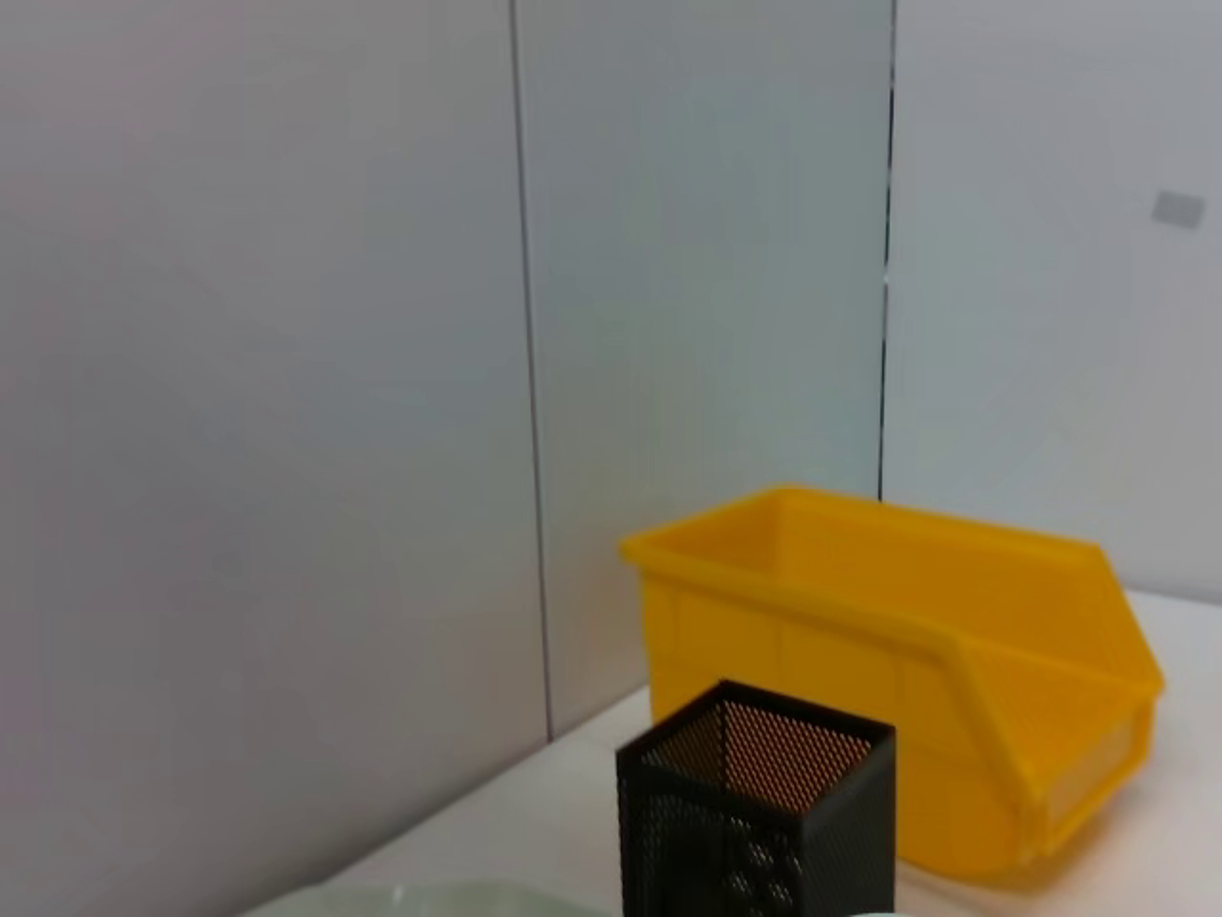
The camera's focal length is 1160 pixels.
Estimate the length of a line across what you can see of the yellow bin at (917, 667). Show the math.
Real span ≈ 23.7 cm
Edges: (644, 636), (1150, 737)
Apparent span = √((1150 − 644)² + (737 − 636)²) = 516 px
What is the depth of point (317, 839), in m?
0.522
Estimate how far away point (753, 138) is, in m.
0.725
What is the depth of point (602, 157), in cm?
61.4
